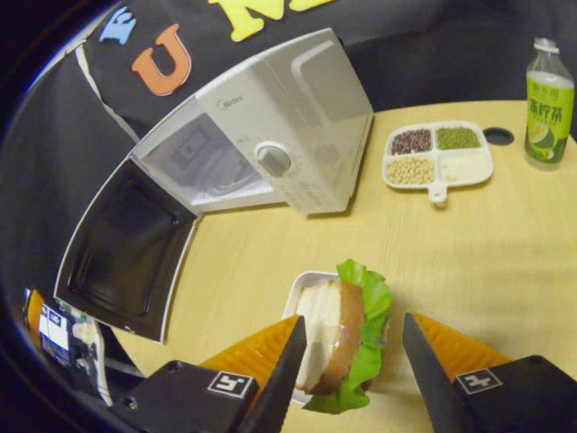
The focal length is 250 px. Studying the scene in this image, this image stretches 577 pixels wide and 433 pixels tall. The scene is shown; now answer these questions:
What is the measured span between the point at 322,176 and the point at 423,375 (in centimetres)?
23.7

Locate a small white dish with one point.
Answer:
[320, 275]

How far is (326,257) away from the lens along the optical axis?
0.299 m

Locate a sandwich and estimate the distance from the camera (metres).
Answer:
(338, 332), 0.117 metres

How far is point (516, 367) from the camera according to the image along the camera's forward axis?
0.132 ft

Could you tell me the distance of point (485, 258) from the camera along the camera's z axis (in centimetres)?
17.7

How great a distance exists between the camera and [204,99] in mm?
214

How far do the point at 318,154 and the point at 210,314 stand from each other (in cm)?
32.6

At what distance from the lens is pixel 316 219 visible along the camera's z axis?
35.3 cm

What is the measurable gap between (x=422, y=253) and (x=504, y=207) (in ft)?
0.397

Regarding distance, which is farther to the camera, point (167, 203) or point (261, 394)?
point (167, 203)

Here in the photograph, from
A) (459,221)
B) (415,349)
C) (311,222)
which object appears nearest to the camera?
(415,349)

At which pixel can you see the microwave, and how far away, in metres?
(281,128), 0.222 metres

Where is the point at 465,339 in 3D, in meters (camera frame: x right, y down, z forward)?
(0.084, 0.071, 0.081)

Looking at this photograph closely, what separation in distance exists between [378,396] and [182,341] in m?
0.358

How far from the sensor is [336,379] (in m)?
0.107

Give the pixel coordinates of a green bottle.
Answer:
(549, 102)

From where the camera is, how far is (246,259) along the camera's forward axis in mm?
389

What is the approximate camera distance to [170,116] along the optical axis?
0.910 ft

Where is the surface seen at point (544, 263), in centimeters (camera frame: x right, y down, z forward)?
(24.2, 5.1, 12.8)

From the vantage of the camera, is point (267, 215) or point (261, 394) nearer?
point (261, 394)
